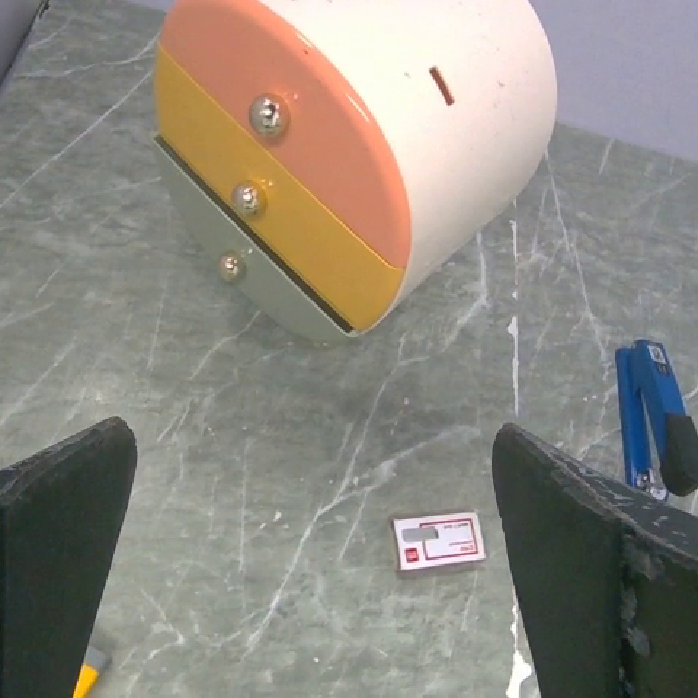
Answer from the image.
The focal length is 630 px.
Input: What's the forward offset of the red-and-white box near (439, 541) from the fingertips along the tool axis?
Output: 108 millimeters
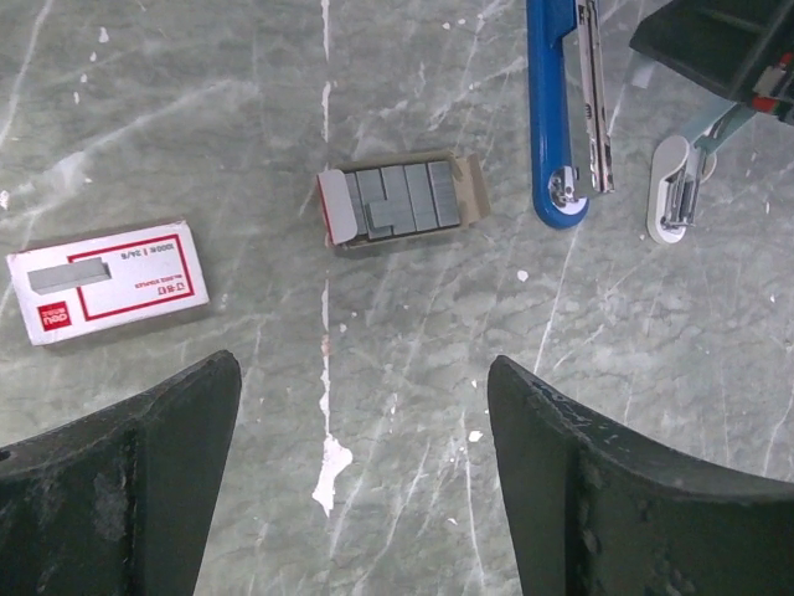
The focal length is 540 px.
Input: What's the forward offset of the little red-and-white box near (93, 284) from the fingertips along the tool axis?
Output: 58 millimeters
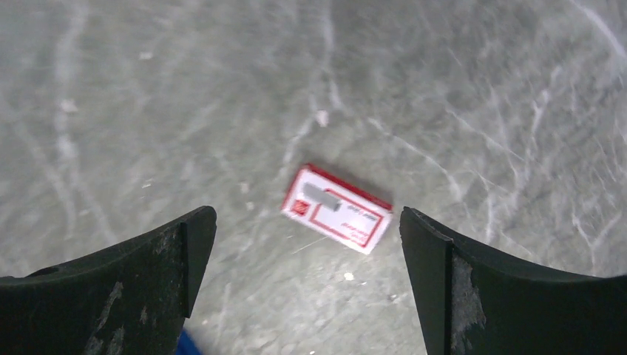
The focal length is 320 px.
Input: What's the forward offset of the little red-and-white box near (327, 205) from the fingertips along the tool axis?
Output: 45 millimeters
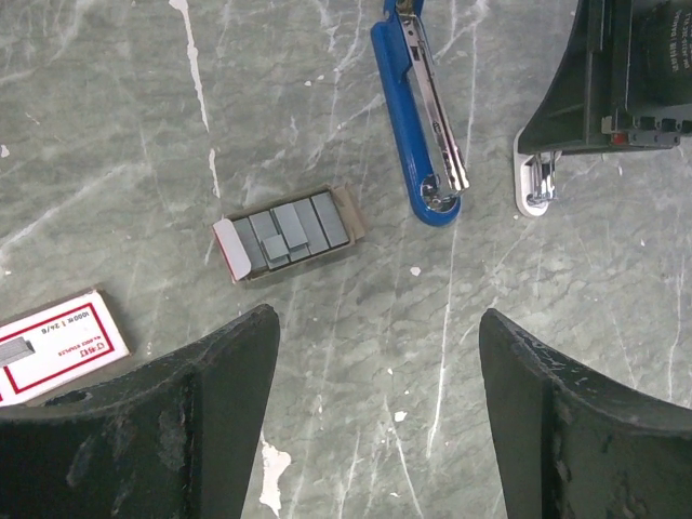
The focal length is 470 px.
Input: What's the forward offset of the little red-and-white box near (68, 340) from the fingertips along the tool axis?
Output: 30 millimeters
